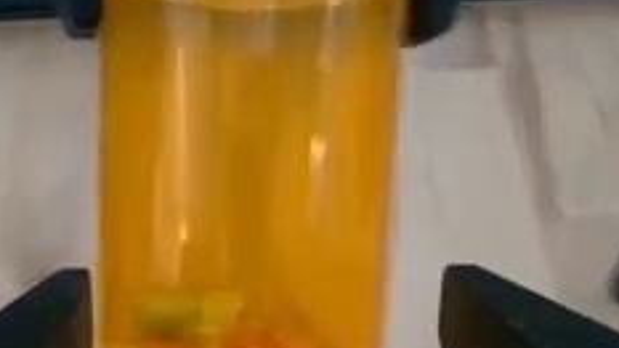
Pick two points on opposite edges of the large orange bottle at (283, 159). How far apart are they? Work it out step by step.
Physical size: about 3.7 cm
Endpoints: (101, 147), (390, 167)
Size in the image = sqrt((390 - 101)^2 + (167 - 147)^2) = 290 px
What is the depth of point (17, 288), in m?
0.436
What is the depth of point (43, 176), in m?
0.479
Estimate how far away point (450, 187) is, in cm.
45.3
